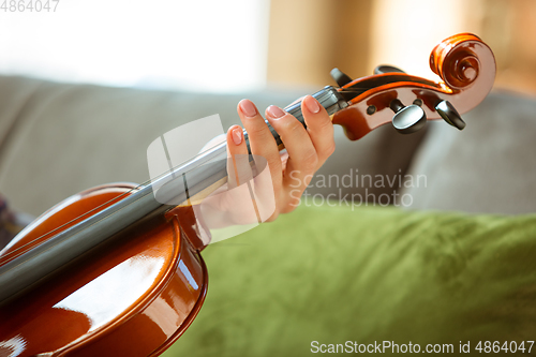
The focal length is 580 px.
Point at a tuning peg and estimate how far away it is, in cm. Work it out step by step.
Position in the image: (407, 117)
Edges: (390, 107), (423, 125)
Size in pixels = sqrt((423 - 390)**2 + (125 - 107)**2) = 38 px
True size ~ 2.3 cm
Distance from the camera = focal length * true size / size in pixels = 580 * 2.3 / 38 = 35.1 cm
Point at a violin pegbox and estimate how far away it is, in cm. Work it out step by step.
Position in the image: (417, 91)
Edges: (333, 117), (494, 65)
Size in pixels = sqrt((494 - 333)**2 + (117 - 65)**2) = 169 px
True size ~ 11.4 cm
Distance from the camera = focal length * true size / size in pixels = 580 * 11.4 / 169 = 39.1 cm
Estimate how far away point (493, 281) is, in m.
0.42
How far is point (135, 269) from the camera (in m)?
0.36
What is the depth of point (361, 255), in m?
0.46
